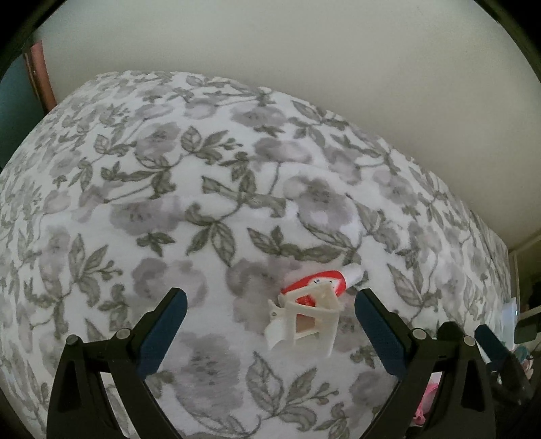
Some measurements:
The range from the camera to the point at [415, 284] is 0.183 m.
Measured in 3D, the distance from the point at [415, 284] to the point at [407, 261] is 0.028 m.
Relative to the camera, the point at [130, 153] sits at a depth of 0.201 m.
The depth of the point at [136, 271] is 0.150 m.
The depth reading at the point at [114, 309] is 0.132 m.
